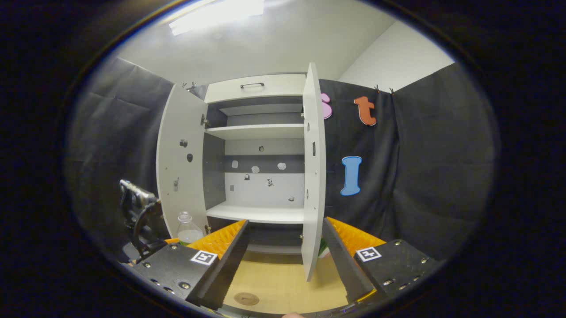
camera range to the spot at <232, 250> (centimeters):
8.3
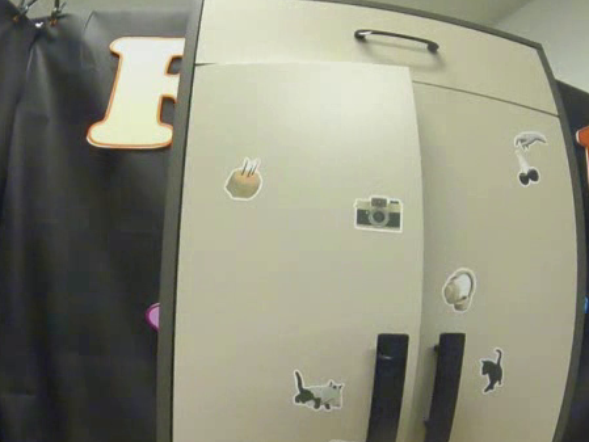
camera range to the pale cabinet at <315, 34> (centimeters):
50.7
